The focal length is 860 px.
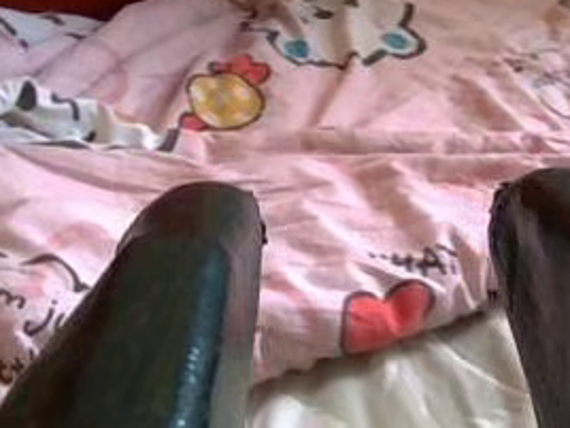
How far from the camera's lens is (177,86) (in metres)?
0.764

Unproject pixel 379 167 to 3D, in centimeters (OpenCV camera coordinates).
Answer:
(7.2, -3.5, 64.9)

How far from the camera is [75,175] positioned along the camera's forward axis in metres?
0.586

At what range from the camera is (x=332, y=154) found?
675 millimetres

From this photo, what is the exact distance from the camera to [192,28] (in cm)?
85.9

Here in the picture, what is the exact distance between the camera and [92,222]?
1.732 feet

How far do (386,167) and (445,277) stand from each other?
0.126 metres

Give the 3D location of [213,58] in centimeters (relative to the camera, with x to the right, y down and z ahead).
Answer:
(-6.6, -14.3, 80.8)

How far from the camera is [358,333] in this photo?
52.0 centimetres

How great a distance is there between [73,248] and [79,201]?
56mm

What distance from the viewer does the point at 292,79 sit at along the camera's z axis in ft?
2.595

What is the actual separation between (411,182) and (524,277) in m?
0.540

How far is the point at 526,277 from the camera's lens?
3.70 inches

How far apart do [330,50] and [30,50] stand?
0.283m

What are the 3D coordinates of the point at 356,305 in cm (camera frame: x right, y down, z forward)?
(4.3, 5.7, 52.0)

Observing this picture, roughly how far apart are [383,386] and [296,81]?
1.159 feet

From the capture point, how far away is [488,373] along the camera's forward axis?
0.543m
